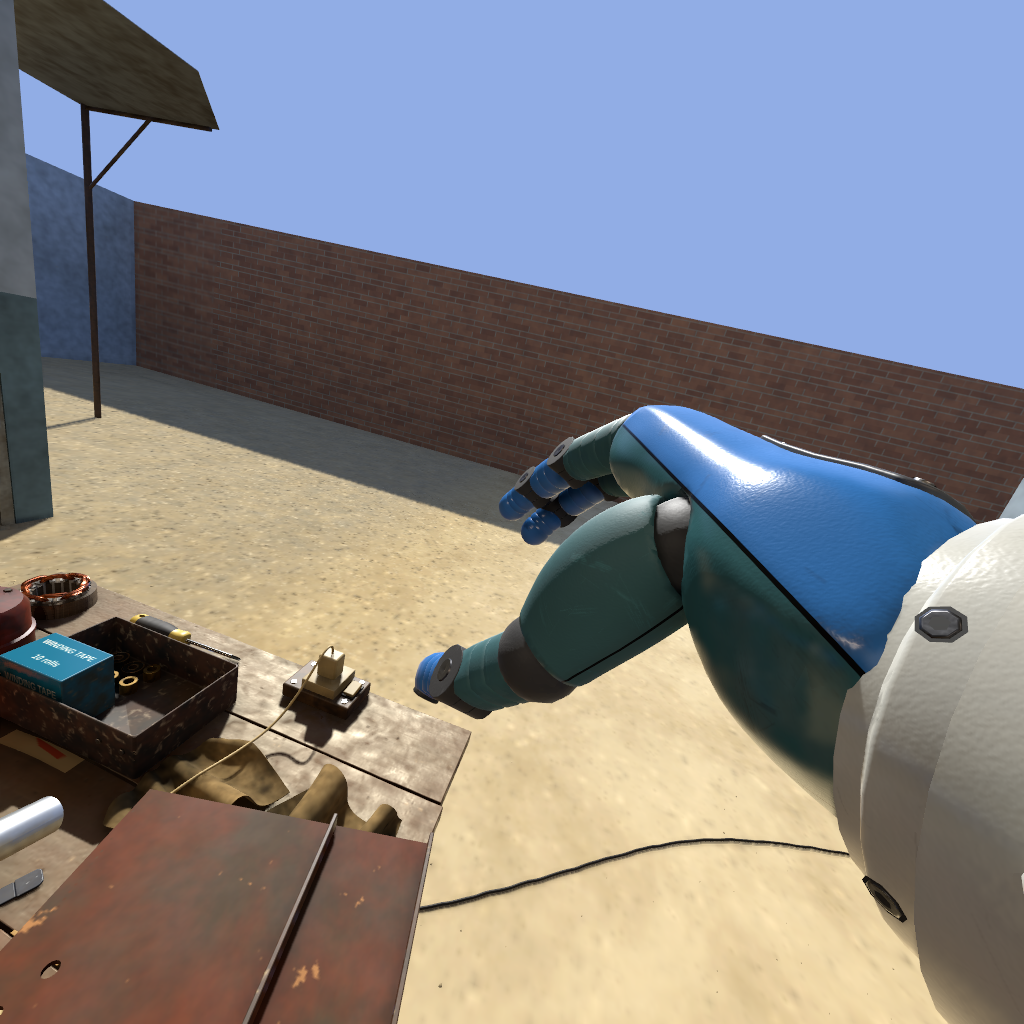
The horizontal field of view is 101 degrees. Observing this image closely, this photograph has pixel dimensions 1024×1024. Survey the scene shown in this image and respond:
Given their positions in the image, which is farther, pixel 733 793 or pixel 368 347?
pixel 368 347

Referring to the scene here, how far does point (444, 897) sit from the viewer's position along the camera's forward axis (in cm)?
105.6

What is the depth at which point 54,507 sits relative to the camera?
235.9cm

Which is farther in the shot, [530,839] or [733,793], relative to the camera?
[733,793]

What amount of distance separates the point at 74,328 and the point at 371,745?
944.5 cm

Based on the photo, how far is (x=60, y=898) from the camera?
0.757 feet

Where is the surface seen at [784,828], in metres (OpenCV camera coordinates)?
(0.971, 1.128, 1.493)

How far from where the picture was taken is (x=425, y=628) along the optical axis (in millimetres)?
2113

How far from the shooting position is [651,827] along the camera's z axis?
137.4 centimetres

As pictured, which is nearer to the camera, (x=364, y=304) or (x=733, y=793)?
(x=733, y=793)

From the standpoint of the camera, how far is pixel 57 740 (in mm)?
531

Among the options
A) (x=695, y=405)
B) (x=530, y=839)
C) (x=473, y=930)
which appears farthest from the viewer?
(x=695, y=405)

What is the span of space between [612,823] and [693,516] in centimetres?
165.2

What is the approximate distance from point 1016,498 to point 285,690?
6.706 feet

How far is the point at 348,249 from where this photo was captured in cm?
621.3

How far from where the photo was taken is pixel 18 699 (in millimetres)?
529

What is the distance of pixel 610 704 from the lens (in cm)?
190.1

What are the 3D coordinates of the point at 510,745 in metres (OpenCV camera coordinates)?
(-0.006, 0.865, 1.551)

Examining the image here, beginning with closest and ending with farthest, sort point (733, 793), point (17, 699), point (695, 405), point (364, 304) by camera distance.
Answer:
point (17, 699), point (733, 793), point (695, 405), point (364, 304)

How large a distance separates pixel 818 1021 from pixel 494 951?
795mm

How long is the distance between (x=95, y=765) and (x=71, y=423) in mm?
4854

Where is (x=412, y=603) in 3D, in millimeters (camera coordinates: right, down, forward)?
(-547, 503, 2302)

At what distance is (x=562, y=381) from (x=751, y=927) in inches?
223.38
